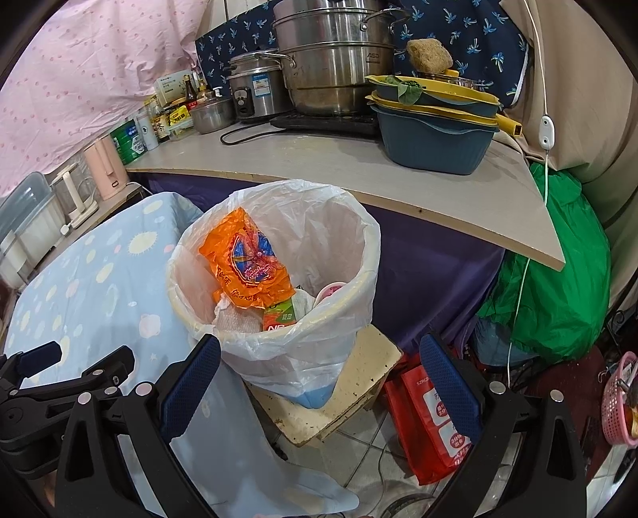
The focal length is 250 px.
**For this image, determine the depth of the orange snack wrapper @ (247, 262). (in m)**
0.296

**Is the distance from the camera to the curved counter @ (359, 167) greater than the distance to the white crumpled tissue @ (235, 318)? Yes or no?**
Yes.

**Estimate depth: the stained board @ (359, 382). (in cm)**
39.6

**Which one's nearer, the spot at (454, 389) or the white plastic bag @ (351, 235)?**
spot at (454, 389)

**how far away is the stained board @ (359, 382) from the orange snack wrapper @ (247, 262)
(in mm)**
278

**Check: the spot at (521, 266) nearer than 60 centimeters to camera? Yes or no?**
Yes.

